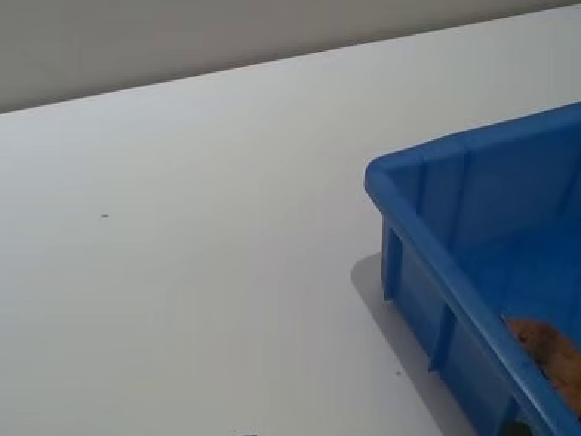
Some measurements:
How far from the camera would you say the point at x=12, y=307 is?
A: 70 mm
B: 143 mm
C: 291 mm
Answer: C: 291 mm
Estimate the camera's range to the box at x=523, y=144.
A: 263 mm
B: 143 mm
Answer: A: 263 mm
Is the point at x=292, y=362 more than 400 mm from where the picture was taken?
A: No
B: Yes
Answer: A: No
Next: the point at x=451, y=286 or the point at x=383, y=407, which is closer to the camera?
A: the point at x=451, y=286
B: the point at x=383, y=407
Answer: A: the point at x=451, y=286
